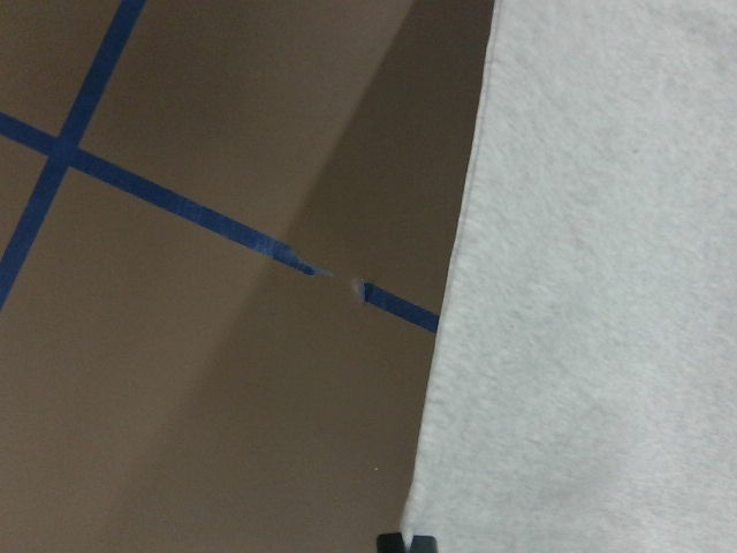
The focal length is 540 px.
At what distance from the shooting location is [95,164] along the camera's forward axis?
27.6 cm

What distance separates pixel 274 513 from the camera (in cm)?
31.2

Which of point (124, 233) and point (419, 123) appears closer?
point (124, 233)

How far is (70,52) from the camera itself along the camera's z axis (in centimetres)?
26.8

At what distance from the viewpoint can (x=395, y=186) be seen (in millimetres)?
307

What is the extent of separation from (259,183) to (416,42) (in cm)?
11.9

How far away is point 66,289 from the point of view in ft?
0.917

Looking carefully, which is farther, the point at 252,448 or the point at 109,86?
the point at 252,448

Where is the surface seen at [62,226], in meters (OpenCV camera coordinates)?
(-0.158, -0.028, 0.276)

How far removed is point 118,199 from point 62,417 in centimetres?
12.0

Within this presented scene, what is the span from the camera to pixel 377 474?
12.69 inches

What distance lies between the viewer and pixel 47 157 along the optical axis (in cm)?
27.1

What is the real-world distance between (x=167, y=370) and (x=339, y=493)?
123 millimetres

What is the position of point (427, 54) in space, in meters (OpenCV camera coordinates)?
(0.033, -0.127, 0.303)

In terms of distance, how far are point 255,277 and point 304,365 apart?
5.8 centimetres

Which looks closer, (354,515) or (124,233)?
(124,233)

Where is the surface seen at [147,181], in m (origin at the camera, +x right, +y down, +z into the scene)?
(-0.116, -0.052, 0.281)

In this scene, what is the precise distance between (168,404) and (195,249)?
87 millimetres

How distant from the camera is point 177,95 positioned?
0.921ft

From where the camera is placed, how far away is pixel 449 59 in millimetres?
305

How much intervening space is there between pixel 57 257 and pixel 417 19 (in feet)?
0.763
